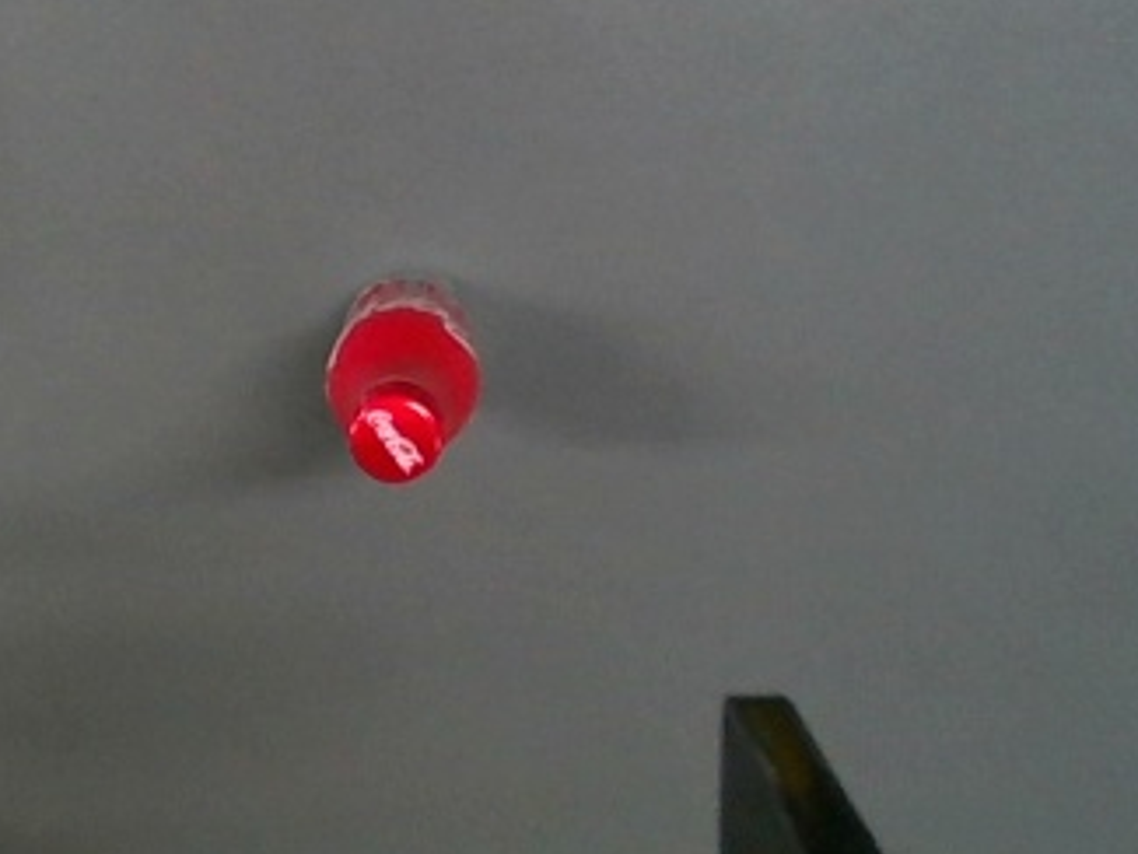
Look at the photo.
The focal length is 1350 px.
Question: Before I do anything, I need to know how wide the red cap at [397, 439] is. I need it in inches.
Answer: around 1.1 inches

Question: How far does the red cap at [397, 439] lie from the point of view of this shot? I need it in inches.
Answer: around 15.6 inches

